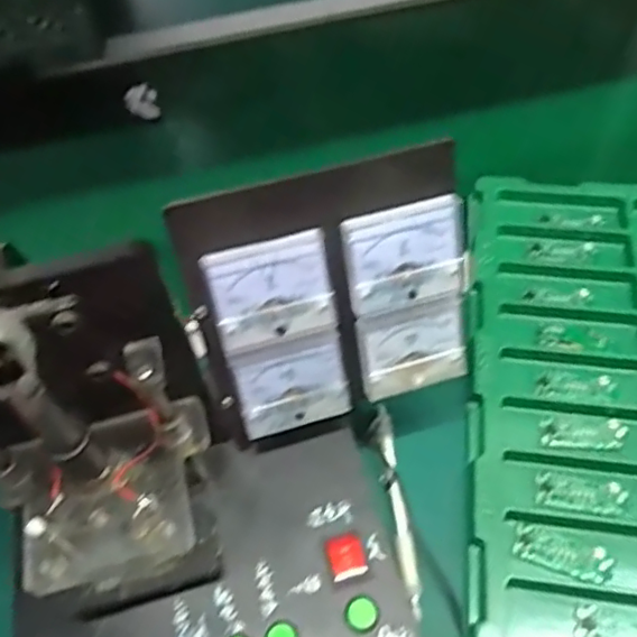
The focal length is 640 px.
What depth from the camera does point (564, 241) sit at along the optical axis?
1.820 feet

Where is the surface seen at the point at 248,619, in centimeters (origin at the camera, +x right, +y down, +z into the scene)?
(-3.8, 16.6, 36.0)

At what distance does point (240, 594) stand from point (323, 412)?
0.369 feet

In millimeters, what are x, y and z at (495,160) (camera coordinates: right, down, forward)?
(215, -192, 774)

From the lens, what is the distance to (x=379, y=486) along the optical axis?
1.455 ft

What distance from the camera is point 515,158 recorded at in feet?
2.613

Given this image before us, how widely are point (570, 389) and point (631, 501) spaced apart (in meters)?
0.086

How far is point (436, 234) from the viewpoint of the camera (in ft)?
1.164

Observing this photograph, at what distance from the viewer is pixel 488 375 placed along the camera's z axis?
0.476 meters

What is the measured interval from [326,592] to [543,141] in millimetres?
646

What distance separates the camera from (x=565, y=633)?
38.2 centimetres

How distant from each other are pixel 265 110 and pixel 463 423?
83.5 cm

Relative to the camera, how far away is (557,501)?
1.400 ft

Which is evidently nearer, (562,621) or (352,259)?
(352,259)

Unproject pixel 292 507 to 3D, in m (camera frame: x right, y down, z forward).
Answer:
(-0.016, 0.116, 0.401)

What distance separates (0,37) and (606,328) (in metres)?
0.667

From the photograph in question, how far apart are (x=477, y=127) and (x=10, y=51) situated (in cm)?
52.4

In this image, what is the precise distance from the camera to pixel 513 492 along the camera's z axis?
1.412 ft

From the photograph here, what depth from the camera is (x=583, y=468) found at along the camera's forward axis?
439 mm
